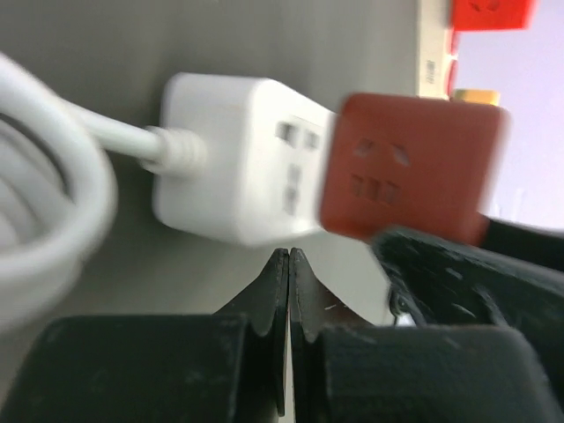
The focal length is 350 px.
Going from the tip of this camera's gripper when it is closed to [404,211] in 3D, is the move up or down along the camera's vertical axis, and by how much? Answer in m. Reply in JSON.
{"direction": "up", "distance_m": 0.019}

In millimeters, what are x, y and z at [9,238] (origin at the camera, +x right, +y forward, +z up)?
(-56, 68, -5)

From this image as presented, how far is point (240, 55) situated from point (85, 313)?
0.336 ft

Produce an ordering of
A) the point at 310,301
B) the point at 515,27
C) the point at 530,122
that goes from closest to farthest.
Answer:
the point at 310,301 → the point at 515,27 → the point at 530,122

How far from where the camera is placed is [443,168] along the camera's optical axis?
114 millimetres

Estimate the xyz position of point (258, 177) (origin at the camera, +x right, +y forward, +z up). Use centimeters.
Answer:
(-0.8, 9.6, 1.0)

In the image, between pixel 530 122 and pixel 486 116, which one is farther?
pixel 530 122

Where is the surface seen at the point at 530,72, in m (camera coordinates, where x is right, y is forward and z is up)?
(0.343, 0.477, 0.195)

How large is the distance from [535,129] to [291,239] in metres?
0.478

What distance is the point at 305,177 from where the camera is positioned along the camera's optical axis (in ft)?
0.389

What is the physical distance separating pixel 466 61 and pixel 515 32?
0.067 metres

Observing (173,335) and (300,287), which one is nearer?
(173,335)

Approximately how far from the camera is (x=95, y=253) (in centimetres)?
9.8

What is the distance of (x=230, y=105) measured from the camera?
90 mm

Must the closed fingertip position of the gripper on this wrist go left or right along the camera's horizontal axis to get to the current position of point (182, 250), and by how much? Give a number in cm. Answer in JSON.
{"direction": "left", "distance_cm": 3.9}

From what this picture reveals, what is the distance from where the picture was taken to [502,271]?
0.341ft

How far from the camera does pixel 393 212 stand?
0.123 meters

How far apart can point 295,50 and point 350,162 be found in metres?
0.070

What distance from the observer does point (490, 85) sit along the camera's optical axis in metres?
0.504

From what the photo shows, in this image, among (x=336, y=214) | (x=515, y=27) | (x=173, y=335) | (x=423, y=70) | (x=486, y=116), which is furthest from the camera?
(x=423, y=70)

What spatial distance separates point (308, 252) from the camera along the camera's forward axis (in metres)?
0.222

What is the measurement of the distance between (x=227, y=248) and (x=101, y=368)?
119 millimetres

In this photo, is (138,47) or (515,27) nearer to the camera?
(138,47)

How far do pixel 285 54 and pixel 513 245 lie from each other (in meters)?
0.137

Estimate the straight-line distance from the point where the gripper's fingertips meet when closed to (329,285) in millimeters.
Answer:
130

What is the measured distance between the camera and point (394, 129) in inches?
4.66

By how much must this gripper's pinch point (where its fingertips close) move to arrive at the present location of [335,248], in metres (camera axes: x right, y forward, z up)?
(0.036, 0.114, -0.009)
